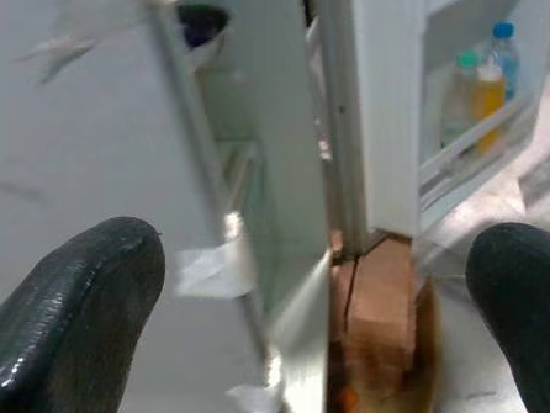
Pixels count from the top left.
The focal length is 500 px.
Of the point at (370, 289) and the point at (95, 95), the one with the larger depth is the point at (370, 289).
